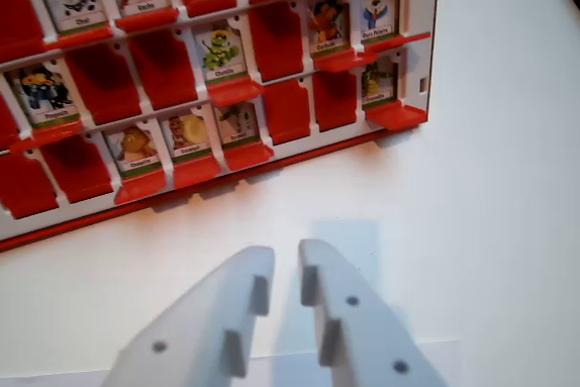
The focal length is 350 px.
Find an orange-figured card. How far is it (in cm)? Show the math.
Position in the image: (327, 23)
Edge pixels: (308, 26), (350, 25)
Size in pixels = sqrt((350 - 308)**2 + (26 - 25)**2) = 42 px
True size ~ 2.5 cm
Distance from the camera = focal length * true size / size in pixels = 350 * 2.5 / 42 = 20.8 cm
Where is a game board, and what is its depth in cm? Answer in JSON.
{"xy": [176, 96], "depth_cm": 19.2}
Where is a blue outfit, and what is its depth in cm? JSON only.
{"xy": [373, 17], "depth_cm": 20.4}
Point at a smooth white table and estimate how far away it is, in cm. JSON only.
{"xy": [499, 187], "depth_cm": 24.0}
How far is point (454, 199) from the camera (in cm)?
23.7
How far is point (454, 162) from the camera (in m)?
0.244
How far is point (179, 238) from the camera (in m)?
0.224
